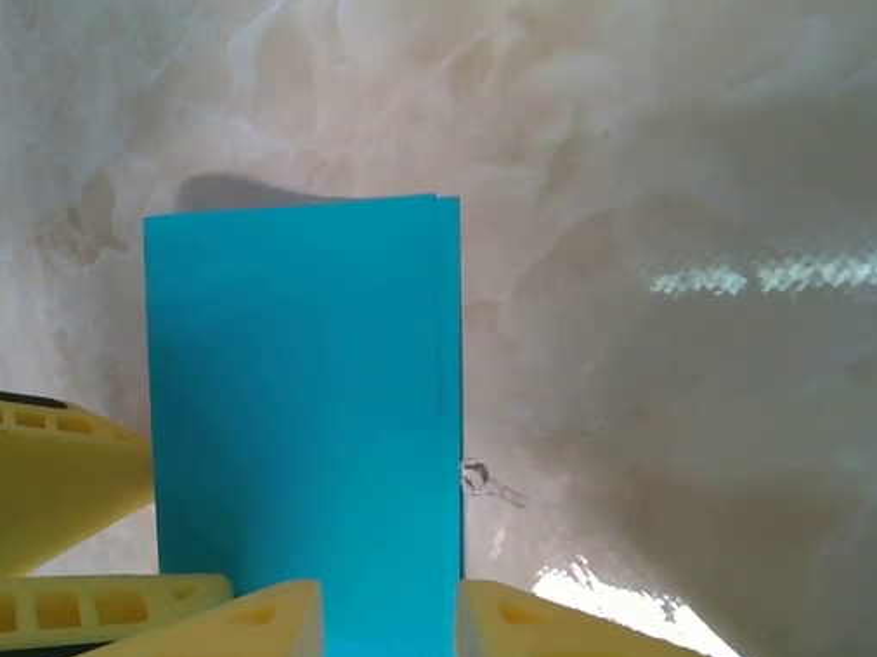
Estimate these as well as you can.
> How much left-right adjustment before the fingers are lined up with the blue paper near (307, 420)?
1.6 cm left.
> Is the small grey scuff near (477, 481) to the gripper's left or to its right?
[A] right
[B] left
[A] right
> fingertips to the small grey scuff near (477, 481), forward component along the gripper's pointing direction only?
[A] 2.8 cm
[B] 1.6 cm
[A] 2.8 cm
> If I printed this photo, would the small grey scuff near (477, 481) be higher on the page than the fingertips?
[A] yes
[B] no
[A] yes
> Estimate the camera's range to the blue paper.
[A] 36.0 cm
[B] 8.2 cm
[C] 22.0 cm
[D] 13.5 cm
[D] 13.5 cm
